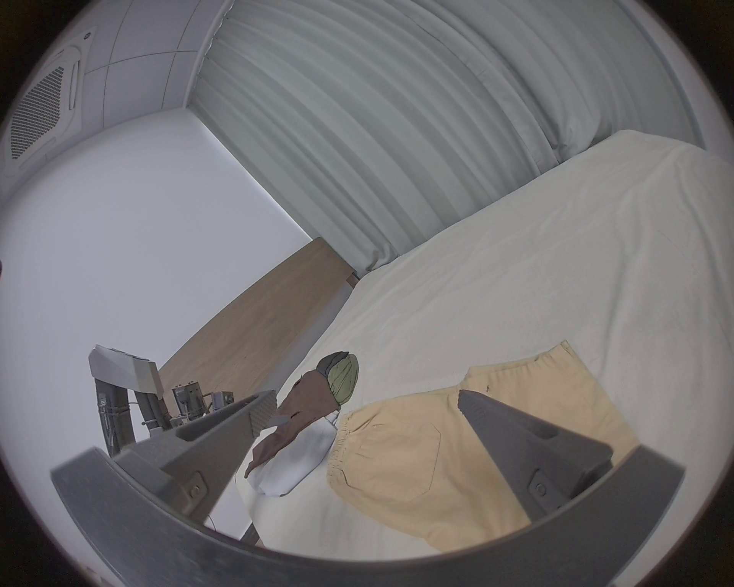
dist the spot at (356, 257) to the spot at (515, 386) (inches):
51.6
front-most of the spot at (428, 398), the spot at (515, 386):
spot at (515, 386)
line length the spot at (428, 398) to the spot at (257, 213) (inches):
60.1
